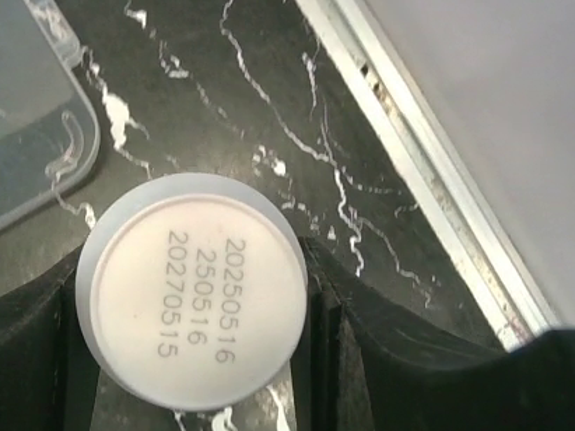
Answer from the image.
The white round container at pixel <192, 288> is how far from the camera?
[1] 21 cm [2] 10 cm
[2] 10 cm
Please determine whether the point at <498, 108> is closer to the camera than the point at <90, 309>.
[1] No [2] Yes
[1] No
What's the depth of the point at <301, 175> in this frame?
[1] 182 cm [2] 52 cm [3] 28 cm [4] 97 cm
[3] 28 cm
Work out how far the point at <328, 322> is from the camera's viewpoint.
[1] 9 cm [2] 5 cm
[1] 9 cm
What's the range from the camera to the point at <209, 300>?
[1] 6 cm [2] 10 cm
[2] 10 cm
Between the point at <326, 332> and the point at <431, 260>, which is nearer the lens?
[1] the point at <431, 260> [2] the point at <326, 332>
[2] the point at <326, 332>
